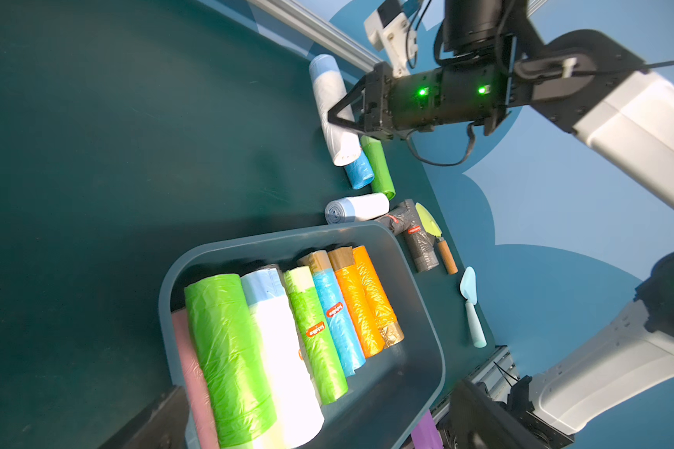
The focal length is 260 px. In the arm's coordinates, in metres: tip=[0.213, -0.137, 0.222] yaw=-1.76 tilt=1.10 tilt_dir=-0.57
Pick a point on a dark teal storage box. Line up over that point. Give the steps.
Dark teal storage box: pixel (413, 376)
Spot straight below the gripper: (204, 391)
Gap right in the image ≈ 0.312 m
Gap up in the image ≈ 0.021 m
Image right, in the arm's axes = (cos(yaw), sin(yaw)) = (cos(-1.76), sin(-1.76)) = (-0.188, -0.982)
Image up, in the arm's axes = (-sin(yaw), cos(yaw)) = (0.982, -0.188)
Move = gap right × image right + gap up × image up = 0.312 × (-0.188, -0.982) + 0.021 × (0.982, -0.188) = (-0.038, -0.310) m
Goal = tip + move = (0.213, -0.137) + (-0.038, -0.310) = (0.175, -0.447) m
Distance to move = √((-0.038)² + (-0.310)²) = 0.312 m
Already lined up (within 0.02 m)? 0.312 ≥ 0.02, so no
